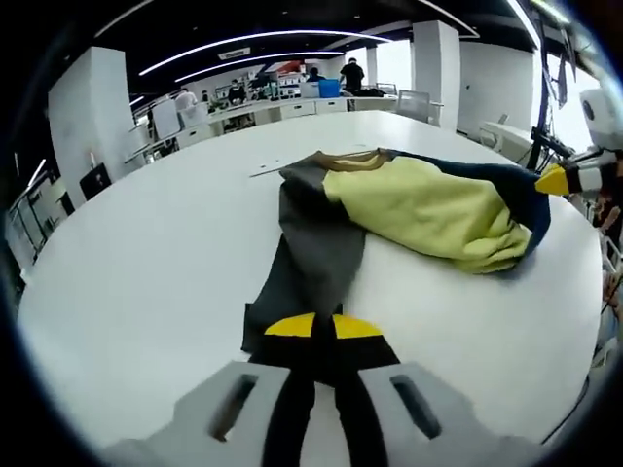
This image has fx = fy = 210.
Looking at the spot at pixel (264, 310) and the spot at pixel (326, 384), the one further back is the spot at pixel (264, 310).
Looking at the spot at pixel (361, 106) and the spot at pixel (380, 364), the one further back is the spot at pixel (361, 106).
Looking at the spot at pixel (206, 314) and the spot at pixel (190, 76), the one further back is the spot at pixel (190, 76).
